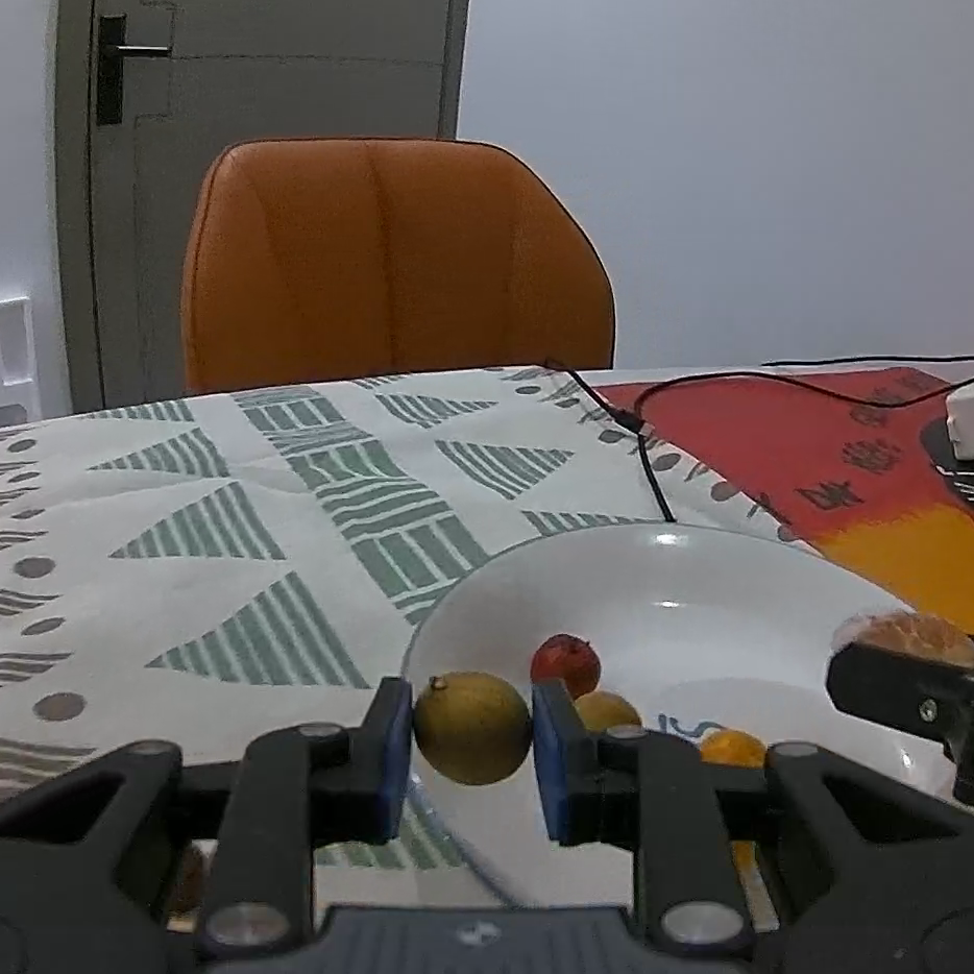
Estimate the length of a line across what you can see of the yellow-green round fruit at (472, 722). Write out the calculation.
Actual span ≈ 2.0 cm
Edges: (472, 672), (472, 784)
Apparent span = 784 - 672 = 112 px
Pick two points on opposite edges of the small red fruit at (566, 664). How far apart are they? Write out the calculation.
Actual span ≈ 2.3 cm
Edges: (535, 652), (599, 677)
Apparent span = sqrt((599 - 535)^2 + (677 - 652)^2) = 69 px
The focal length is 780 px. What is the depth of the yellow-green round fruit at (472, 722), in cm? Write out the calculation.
Depth = focal length * actual span / apparent span = 780 * 2.0 / 112 = 13.9 cm
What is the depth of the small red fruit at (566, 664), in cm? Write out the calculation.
Depth = focal length * actual span / apparent span = 780 * 2.3 / 69 = 26.0 cm
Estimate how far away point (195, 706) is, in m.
0.244
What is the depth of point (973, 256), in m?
0.683
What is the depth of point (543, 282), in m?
0.808
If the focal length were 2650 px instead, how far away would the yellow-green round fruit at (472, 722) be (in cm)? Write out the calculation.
Depth = focal length * actual span / apparent span = 2650 * 2.0 / 112 = 47.3 cm
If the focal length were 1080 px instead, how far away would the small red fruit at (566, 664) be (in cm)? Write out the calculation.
Depth = focal length * actual span / apparent span = 1080 * 2.3 / 69 = 36.0 cm
